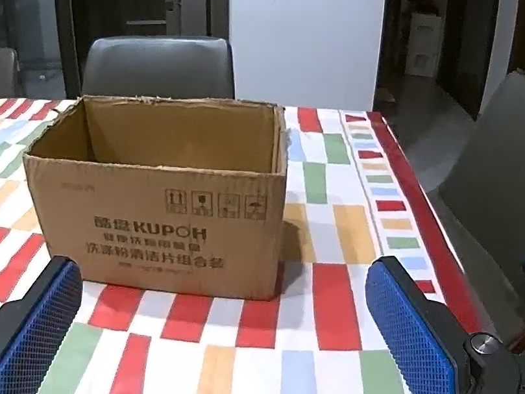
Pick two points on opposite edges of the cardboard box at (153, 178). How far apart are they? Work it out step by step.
True span ≈ 20.3 cm
Edges: (144, 288), (161, 100)
Span in the image = √((161 − 144)² + (288 − 100)²) = 189 px
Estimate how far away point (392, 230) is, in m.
0.460
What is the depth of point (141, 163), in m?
0.478
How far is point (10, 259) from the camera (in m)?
0.411
